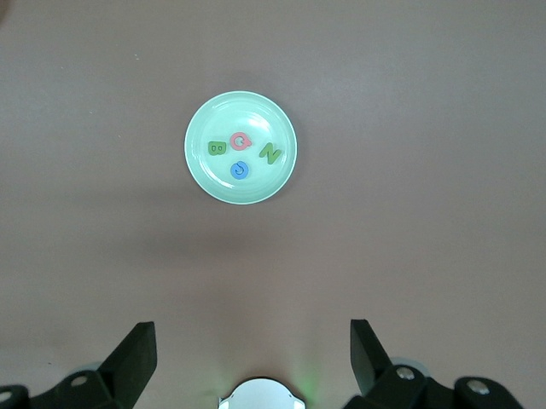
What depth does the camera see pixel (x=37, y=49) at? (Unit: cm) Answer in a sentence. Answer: From where the picture was taken, pixel (x=37, y=49) is about 57.2 cm away.
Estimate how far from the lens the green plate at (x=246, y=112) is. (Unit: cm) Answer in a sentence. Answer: From where the picture was taken, the green plate at (x=246, y=112) is about 59.1 cm away.
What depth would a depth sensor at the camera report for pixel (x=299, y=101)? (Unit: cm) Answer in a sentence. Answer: The distance between the lens and pixel (x=299, y=101) is 59.0 cm.
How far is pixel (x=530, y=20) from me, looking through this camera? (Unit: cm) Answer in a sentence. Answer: In camera coordinates, pixel (x=530, y=20) has a depth of 55.9 cm.
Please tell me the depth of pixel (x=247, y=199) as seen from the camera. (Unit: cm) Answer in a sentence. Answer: From where the picture was taken, pixel (x=247, y=199) is about 60.7 cm away.
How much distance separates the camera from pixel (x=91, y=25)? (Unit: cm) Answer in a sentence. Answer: From the viewpoint of this photo, pixel (x=91, y=25) is 56.4 cm away.
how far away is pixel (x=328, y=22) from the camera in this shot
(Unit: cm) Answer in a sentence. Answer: Pixel (x=328, y=22) sits 56.1 cm from the camera.
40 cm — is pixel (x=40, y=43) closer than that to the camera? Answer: no
